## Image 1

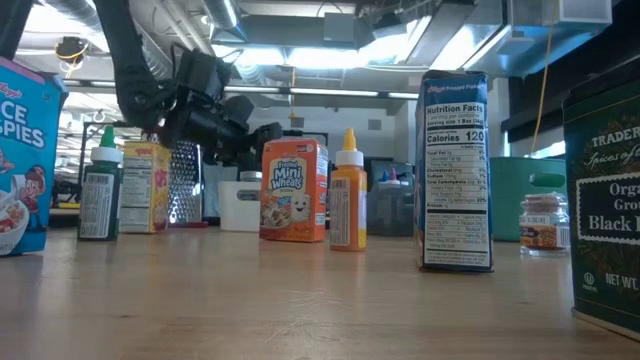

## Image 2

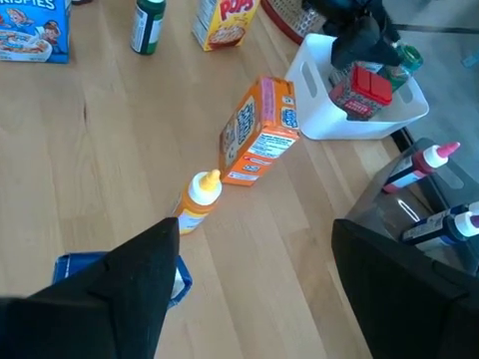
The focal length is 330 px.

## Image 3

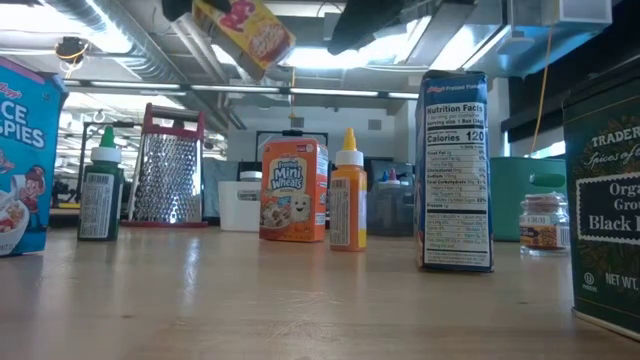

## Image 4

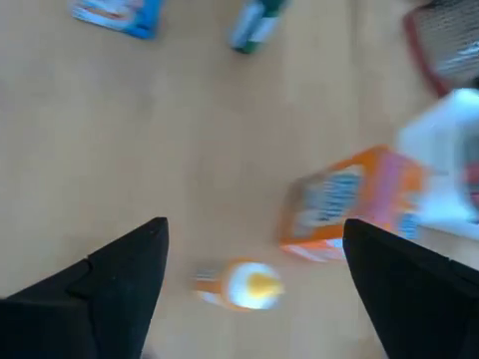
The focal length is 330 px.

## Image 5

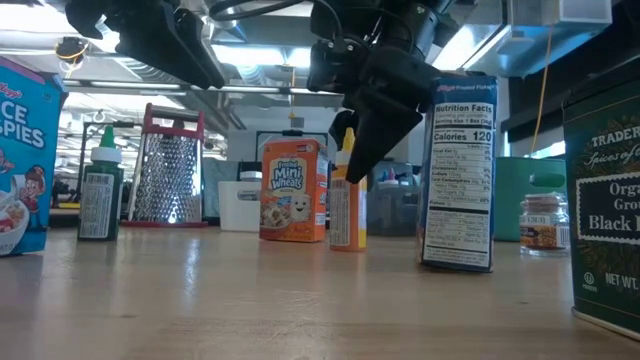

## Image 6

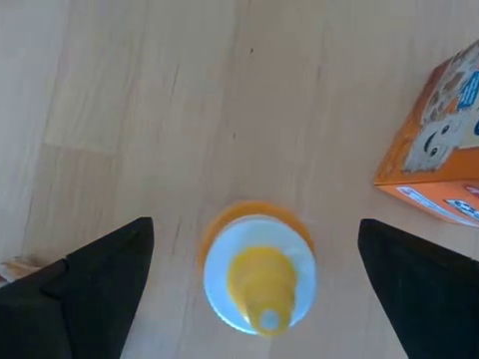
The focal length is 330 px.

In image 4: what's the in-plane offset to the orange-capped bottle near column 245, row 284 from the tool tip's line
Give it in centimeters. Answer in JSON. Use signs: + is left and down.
{"left_cm": 0.1, "down_cm": 7.1}

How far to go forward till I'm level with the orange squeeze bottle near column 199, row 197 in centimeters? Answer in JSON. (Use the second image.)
{"estimate_cm": 16.0}

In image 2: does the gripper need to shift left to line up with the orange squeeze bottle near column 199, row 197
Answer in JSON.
{"estimate": true}

